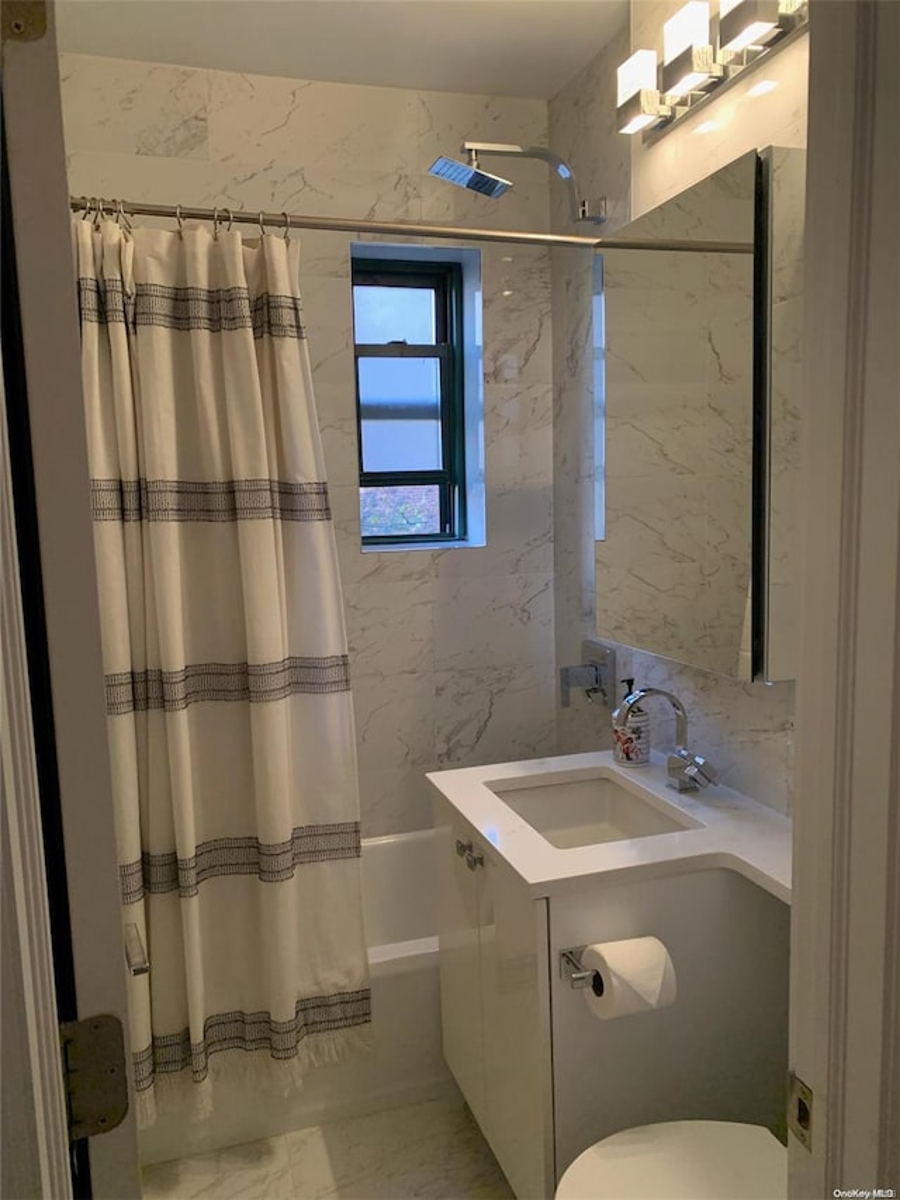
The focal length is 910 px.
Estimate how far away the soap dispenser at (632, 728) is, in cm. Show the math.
Endpoints: (629, 678), (634, 766)
Physical size ≈ 21.0 cm
Size in pixels = sqrt((634 - 629)^2 + (766 - 678)^2) = 88 px
Distance = focal length * physical size / size in pixels = 910 * 21.0 / 88 = 217.2 cm
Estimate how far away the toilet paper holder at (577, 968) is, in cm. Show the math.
Endpoints: (580, 948), (580, 990)
Physical size ≈ 7.4 cm
Size in pixels = 990 - 948 = 42 px
Distance = focal length * physical size / size in pixels = 910 * 7.4 / 42 = 160.3 cm
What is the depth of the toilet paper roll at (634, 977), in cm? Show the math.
Endpoints: (584, 992), (676, 977)
Physical size ≈ 15.9 cm
Size in pixels = sqrt((676 - 584)^2 + (992 - 977)^2) = 93 px
Distance = focal length * physical size / size in pixels = 910 * 15.9 / 93 = 155.6 cm
